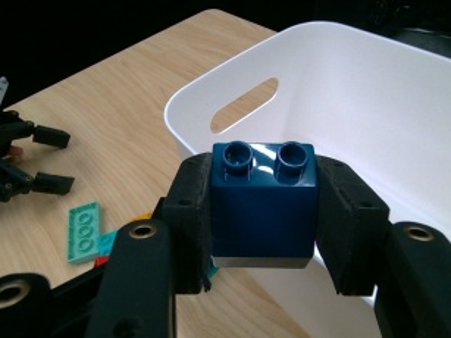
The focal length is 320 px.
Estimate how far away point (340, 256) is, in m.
0.080
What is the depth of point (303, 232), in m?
0.098
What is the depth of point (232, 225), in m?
0.099
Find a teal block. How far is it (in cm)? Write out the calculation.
Position in the image: (84, 216)
Edge pixels: (69, 232), (99, 232)
Apparent size = 99 - 69 = 30 px
True size ~ 3.1 cm
Distance = focal length * true size / apparent size = 320 * 3.1 / 30 = 33.1 cm
